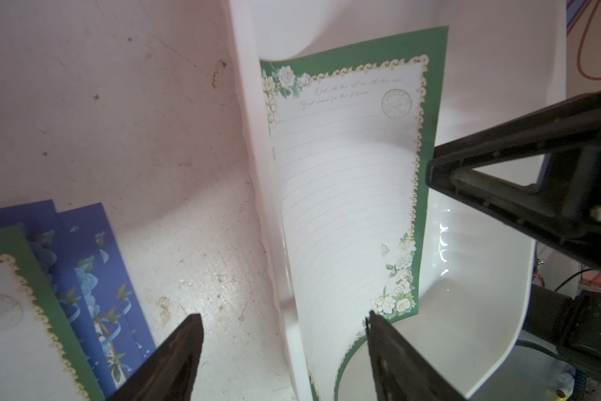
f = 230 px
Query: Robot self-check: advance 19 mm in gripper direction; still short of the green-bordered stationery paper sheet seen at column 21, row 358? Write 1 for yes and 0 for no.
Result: 0
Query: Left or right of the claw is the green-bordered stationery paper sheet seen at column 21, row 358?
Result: Left
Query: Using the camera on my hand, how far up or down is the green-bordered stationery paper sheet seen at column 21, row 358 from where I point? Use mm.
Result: Down 35 mm
